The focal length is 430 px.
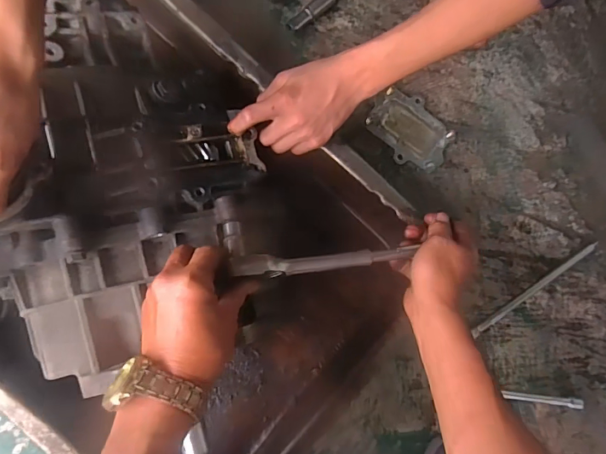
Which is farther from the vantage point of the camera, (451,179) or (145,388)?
(451,179)

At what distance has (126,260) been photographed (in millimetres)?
384

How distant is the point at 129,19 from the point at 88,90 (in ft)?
0.375

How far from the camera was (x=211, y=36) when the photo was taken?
0.488m

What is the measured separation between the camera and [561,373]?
60.1 centimetres

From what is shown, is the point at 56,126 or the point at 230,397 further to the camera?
the point at 230,397

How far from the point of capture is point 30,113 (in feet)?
0.967

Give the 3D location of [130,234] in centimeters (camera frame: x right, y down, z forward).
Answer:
(-15.2, 0.7, 38.6)

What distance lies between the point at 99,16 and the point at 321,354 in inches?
18.07

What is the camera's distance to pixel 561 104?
62.7 cm

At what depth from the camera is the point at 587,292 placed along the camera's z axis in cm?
61.3

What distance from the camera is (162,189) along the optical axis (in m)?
0.393

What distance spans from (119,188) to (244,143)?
12.8 centimetres

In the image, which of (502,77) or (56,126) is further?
(502,77)

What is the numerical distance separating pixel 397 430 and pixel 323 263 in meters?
0.307

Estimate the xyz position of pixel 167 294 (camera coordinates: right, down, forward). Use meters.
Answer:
(-0.102, 0.051, 0.329)

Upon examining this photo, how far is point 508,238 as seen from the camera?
0.611 m

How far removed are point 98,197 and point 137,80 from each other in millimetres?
127

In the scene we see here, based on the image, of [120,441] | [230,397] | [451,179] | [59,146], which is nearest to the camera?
[120,441]

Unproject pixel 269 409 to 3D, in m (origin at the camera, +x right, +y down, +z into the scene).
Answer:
(-0.042, 0.232, 0.546)

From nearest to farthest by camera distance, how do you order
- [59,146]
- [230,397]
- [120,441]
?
[120,441]
[59,146]
[230,397]

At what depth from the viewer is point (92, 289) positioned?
1.204 ft
